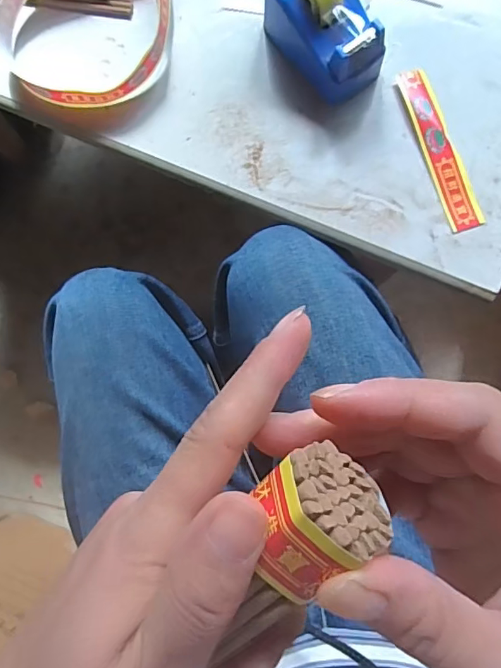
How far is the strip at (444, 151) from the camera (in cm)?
39.0
